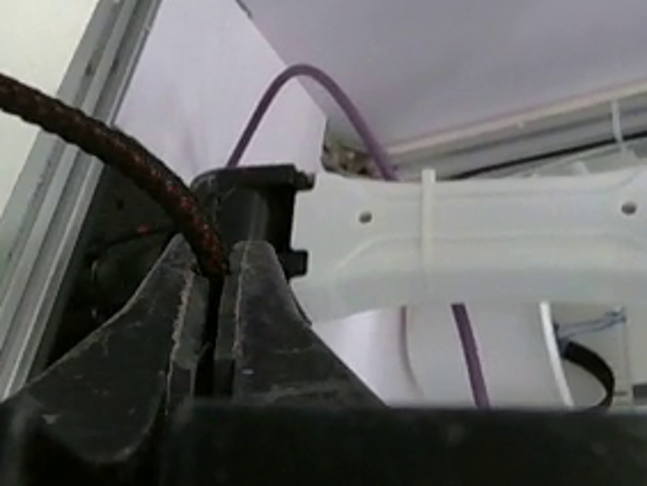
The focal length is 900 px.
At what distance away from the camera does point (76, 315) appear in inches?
20.07

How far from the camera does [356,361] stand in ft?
2.641

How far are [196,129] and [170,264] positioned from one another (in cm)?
53.8

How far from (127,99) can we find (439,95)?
0.313 metres

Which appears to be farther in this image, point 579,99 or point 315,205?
point 579,99

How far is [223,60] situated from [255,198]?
0.272 meters

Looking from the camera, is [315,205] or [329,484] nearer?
[329,484]

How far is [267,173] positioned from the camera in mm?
467

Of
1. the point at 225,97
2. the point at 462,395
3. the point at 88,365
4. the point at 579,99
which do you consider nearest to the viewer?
the point at 88,365

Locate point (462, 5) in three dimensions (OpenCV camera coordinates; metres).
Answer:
(0.108, -0.187, 0.703)

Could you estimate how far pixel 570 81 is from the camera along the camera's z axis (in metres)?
0.762

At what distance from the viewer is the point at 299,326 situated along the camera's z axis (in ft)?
0.339

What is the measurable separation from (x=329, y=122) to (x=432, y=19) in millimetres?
159

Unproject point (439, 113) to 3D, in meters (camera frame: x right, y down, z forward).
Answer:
(0.103, -0.118, 0.816)

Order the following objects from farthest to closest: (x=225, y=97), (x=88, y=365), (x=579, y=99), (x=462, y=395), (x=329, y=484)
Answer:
1. (x=462, y=395)
2. (x=579, y=99)
3. (x=225, y=97)
4. (x=88, y=365)
5. (x=329, y=484)

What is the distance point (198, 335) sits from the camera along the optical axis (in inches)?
4.00

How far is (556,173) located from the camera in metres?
0.782

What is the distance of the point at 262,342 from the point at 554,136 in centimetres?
71.0

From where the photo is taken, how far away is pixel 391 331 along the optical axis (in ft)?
2.879

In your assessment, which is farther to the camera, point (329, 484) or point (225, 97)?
point (225, 97)

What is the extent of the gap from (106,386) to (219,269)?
40 mm

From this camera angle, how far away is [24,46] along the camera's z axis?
20.28 inches

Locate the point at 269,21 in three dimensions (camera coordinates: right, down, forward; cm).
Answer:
(-4.6, -18.5, 74.1)
